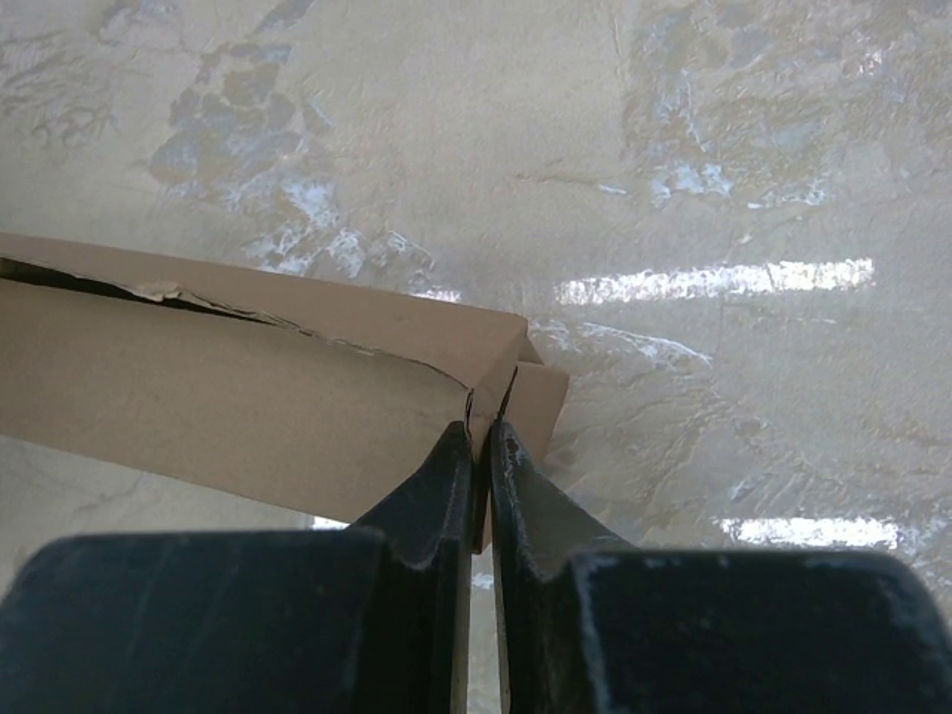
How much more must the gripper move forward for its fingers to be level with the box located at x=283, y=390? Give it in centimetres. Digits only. 1.8
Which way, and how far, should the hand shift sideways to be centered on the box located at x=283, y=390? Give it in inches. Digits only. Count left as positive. 2.2
